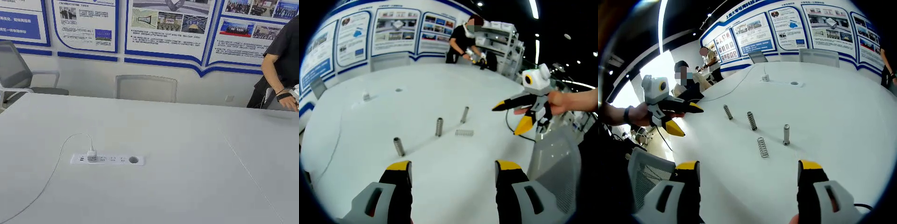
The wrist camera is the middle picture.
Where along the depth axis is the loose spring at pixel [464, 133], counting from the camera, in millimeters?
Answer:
about 286 millimeters
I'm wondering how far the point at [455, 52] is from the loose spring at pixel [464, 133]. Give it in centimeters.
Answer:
about 142.7 centimeters
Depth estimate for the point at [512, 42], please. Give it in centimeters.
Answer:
about 217.8 centimeters
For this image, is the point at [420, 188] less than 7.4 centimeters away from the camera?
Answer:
no
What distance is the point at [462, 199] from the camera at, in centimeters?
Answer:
about 14.1 centimeters
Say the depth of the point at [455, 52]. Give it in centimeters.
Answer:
about 133.5 centimeters
